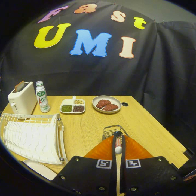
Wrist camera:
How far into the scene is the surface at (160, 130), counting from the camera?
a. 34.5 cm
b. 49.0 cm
a
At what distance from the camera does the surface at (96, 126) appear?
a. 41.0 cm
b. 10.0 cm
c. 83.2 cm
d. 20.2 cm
a
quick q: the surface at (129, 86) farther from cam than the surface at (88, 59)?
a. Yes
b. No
a
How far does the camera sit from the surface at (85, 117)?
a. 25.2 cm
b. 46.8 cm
b
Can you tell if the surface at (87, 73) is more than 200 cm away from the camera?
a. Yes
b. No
b
